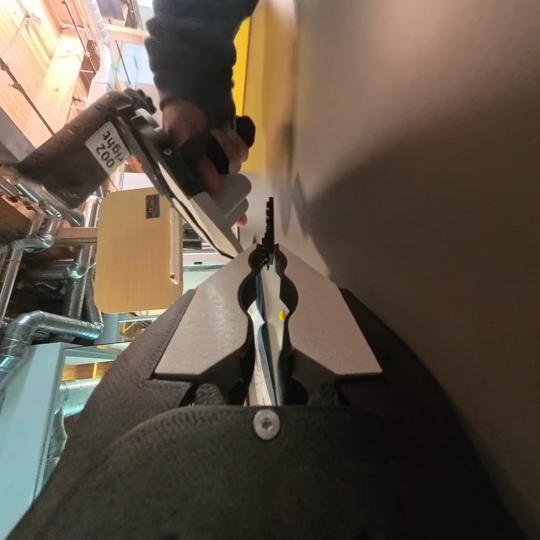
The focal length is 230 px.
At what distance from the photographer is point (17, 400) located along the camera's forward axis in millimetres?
2156

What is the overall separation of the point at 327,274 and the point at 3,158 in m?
3.47

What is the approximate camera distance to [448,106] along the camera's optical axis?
0.06m

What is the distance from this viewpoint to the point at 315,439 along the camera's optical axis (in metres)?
0.05

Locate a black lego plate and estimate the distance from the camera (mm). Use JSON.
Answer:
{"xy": [270, 222], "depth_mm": 147}

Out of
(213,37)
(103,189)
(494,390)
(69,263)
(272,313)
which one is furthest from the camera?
(103,189)

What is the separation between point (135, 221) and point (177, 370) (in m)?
0.67

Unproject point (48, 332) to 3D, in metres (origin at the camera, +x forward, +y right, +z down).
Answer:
(2.582, -2.528, 0.716)

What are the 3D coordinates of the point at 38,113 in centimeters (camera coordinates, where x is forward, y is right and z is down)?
(286.5, -293.3, -198.3)

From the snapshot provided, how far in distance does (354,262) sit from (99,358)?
13.626 feet

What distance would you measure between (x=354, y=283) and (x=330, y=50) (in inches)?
4.67

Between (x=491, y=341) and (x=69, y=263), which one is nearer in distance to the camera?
(x=491, y=341)

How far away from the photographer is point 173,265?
0.57 m

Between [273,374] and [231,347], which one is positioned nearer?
[231,347]

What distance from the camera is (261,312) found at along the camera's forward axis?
295 millimetres

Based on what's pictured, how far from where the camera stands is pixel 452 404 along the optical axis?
0.06 metres

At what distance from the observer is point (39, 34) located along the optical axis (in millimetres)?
3702

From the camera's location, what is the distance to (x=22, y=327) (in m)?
2.21
